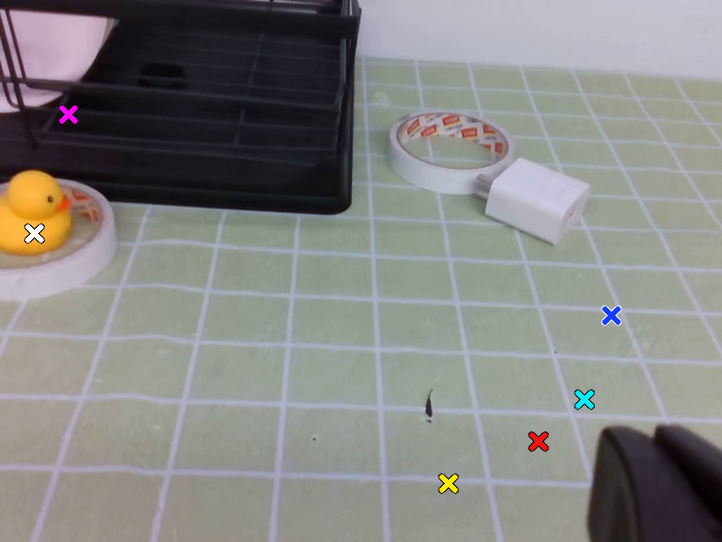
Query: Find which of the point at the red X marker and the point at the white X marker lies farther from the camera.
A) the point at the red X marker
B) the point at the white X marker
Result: B
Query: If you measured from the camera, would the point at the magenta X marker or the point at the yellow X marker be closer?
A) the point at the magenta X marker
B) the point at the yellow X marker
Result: B
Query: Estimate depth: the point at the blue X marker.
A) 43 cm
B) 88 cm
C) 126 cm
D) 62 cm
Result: A
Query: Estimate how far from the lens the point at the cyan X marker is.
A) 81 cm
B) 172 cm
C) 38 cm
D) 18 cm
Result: C
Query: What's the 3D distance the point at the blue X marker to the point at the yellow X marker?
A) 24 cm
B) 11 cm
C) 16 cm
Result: C
